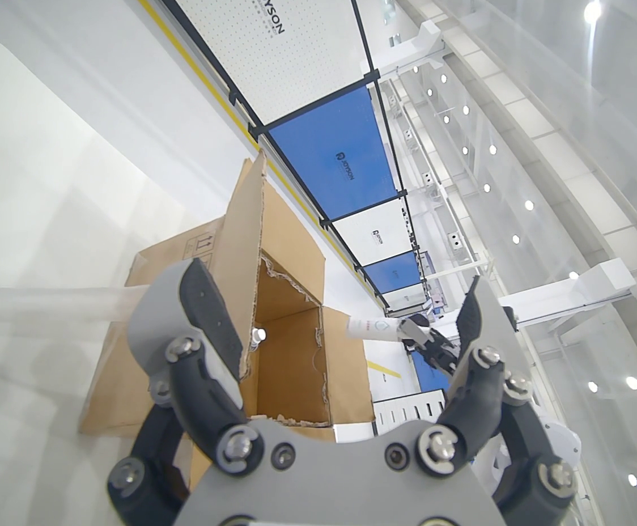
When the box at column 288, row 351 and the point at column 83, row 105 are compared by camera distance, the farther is the point at column 83, row 105.
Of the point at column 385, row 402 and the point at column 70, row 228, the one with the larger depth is the point at column 385, row 402.
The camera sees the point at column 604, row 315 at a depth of 15 ft.
